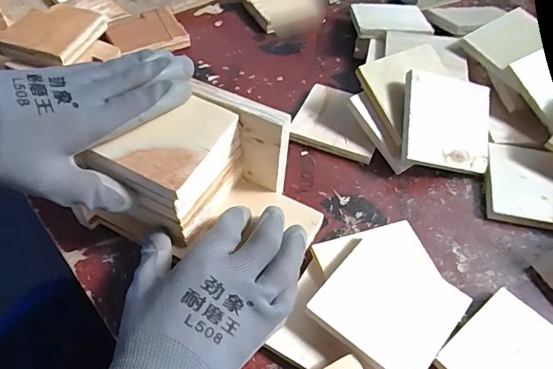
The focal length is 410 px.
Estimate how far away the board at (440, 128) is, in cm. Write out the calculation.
Edge pixels: (445, 75), (445, 170)
Actual size ~ 9.3 cm
Size in the image = 170 - 75 = 95 px
Distance = focal length * actual size / size in the image = 410 * 9.3 / 95 = 40.1 cm
